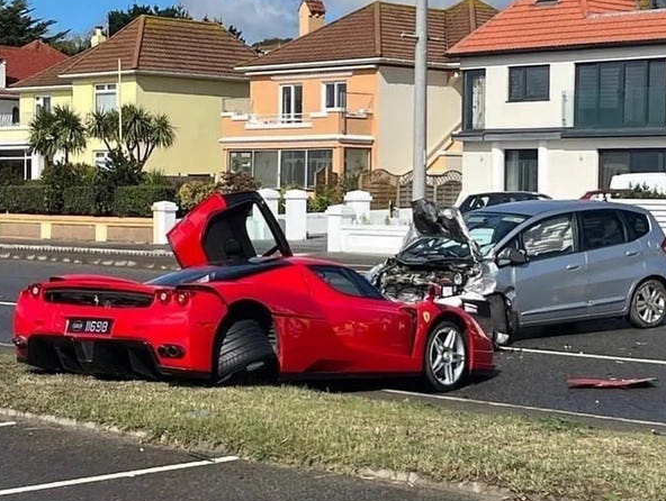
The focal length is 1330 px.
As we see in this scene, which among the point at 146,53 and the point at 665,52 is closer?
the point at 665,52

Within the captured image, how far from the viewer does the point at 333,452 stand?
8.11m

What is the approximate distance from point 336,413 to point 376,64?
4284 centimetres

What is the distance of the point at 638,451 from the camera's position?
8164mm

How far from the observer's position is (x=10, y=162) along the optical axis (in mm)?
66349

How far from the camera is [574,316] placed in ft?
52.9

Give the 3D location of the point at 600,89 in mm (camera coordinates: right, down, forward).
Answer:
(8604, -5199, 42895)

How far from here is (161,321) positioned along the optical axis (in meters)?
10.5

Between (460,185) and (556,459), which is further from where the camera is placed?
(460,185)

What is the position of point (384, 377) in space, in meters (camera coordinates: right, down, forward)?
(0.46, 1.15, 11.95)

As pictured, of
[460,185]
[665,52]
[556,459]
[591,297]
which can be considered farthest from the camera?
[460,185]

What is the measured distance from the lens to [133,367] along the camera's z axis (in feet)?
35.6

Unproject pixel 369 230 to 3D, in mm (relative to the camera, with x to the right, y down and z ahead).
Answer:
(938, -505, 34158)

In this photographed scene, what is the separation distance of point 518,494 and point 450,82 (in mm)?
47368

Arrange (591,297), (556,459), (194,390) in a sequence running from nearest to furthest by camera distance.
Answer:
(556,459)
(194,390)
(591,297)

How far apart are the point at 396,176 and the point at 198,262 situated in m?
36.2

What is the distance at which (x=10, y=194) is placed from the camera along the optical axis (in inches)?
1790

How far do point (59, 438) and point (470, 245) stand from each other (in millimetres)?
7162

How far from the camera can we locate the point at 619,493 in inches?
277

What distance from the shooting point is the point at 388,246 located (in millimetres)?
33625

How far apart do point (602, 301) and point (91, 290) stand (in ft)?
25.1

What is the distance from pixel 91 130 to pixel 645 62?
2273 cm
